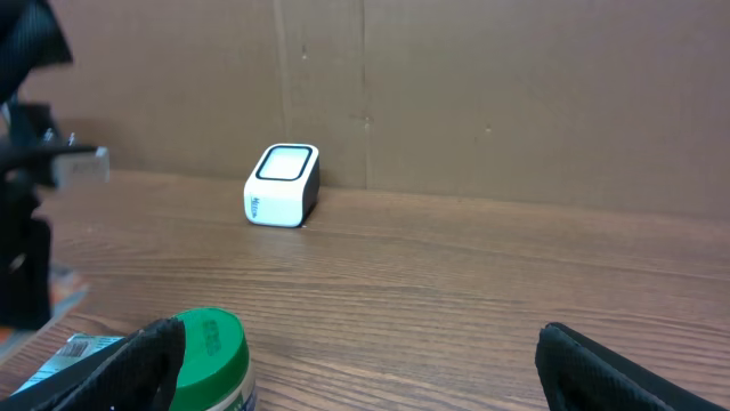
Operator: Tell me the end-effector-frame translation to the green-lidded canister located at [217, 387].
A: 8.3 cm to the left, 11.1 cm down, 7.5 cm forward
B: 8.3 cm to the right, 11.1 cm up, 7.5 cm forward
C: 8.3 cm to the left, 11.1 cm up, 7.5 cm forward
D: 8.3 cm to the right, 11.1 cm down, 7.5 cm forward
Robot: A
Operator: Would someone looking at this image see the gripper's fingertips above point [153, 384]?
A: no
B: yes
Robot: B
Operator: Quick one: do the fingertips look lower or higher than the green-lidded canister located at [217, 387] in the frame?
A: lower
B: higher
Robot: B
